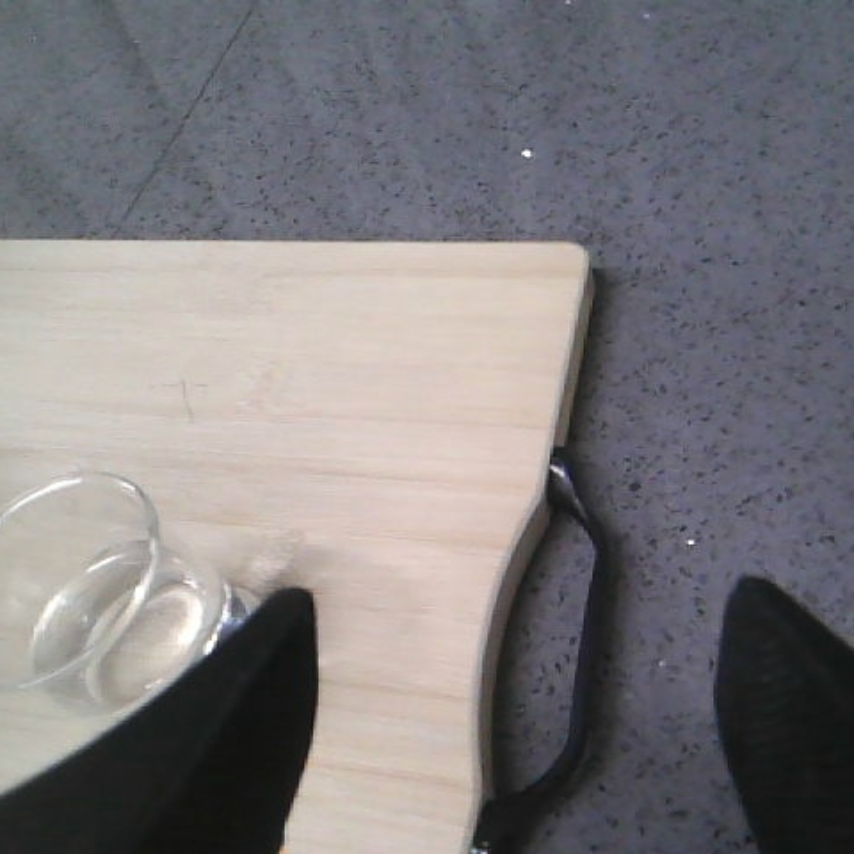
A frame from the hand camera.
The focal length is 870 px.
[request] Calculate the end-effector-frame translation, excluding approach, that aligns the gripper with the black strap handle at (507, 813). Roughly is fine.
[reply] Left 4 mm, down 85 mm
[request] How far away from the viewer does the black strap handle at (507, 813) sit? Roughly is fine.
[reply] Approximately 199 mm
